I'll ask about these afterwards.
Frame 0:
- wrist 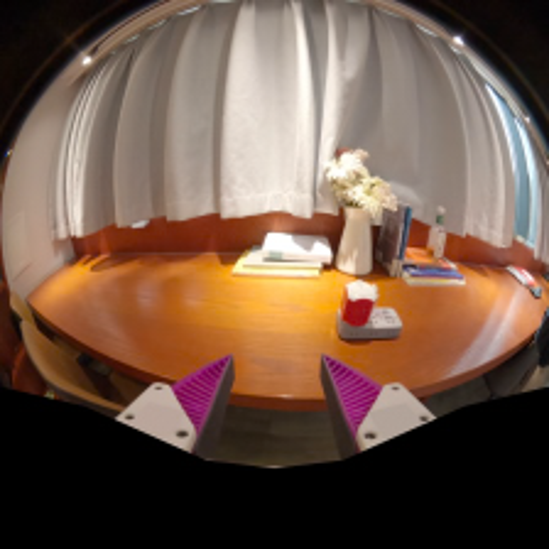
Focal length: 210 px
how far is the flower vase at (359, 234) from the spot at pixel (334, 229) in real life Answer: Best guess: 17.0 centimeters.
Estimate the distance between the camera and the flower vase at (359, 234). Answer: I'd estimate 61.7 centimeters.
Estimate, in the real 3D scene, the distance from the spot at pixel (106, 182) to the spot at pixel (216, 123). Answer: The distance is about 59.2 centimeters.
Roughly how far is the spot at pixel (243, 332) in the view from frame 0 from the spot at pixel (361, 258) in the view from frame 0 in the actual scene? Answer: I get 42.5 centimeters.
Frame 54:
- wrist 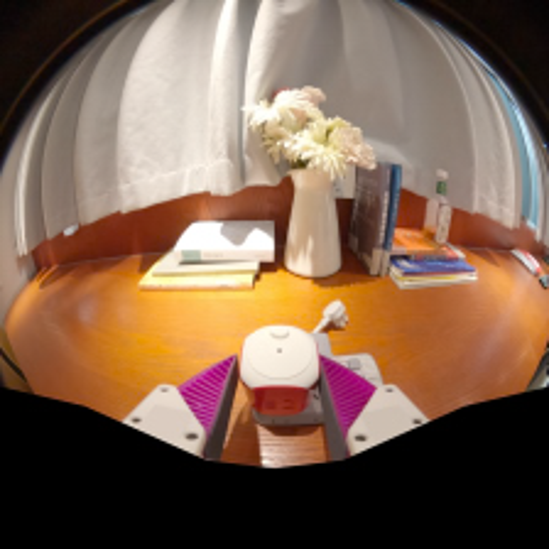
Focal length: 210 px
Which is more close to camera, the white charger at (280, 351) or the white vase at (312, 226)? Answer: The white charger, by the look of it.
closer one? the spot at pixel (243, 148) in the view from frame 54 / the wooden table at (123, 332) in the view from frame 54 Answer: The wooden table at (123, 332) in the view from frame 54 is nearer the lens.
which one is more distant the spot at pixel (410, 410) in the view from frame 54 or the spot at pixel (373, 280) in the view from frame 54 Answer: The spot at pixel (373, 280) in the view from frame 54 lies farther out.
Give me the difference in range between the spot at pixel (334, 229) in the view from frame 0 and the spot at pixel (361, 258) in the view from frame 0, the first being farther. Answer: Around 14.1 centimeters, I think.
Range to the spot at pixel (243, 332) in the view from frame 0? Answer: It's about 44.1 centimeters away.
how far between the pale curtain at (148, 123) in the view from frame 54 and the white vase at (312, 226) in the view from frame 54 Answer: Around 43.8 centimeters, point to point.
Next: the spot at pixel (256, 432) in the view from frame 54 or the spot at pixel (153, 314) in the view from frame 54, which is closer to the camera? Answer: The spot at pixel (256, 432) in the view from frame 54, it seems.
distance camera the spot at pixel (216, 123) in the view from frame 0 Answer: Somewhere near 61.4 centimeters.
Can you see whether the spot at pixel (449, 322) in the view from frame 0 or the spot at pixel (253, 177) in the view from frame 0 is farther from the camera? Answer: I think the spot at pixel (253, 177) in the view from frame 0.
